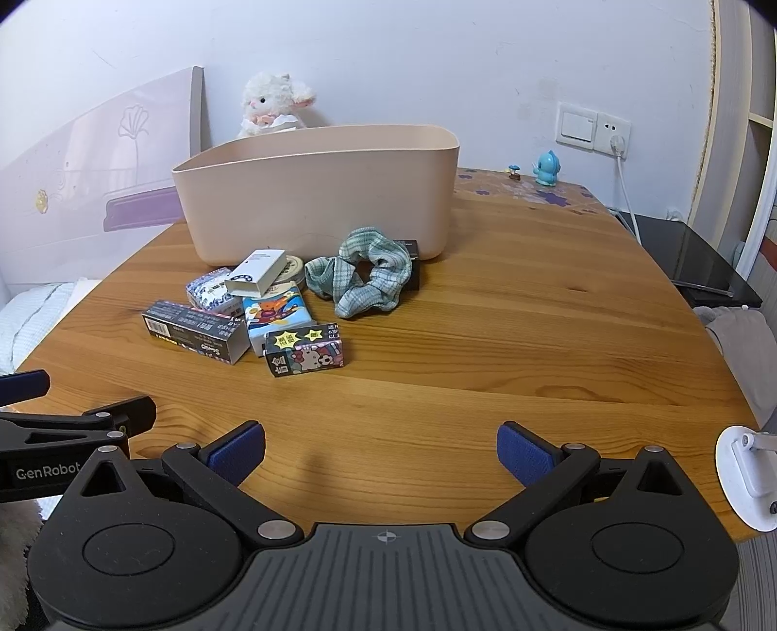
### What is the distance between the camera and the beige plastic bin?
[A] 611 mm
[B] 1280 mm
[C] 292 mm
C

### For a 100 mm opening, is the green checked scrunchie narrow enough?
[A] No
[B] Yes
B

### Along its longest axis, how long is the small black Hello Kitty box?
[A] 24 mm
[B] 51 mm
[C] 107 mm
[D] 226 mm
B

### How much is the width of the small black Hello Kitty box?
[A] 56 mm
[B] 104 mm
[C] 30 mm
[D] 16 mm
C

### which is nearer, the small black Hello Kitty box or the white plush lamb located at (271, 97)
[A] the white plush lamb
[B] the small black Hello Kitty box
B

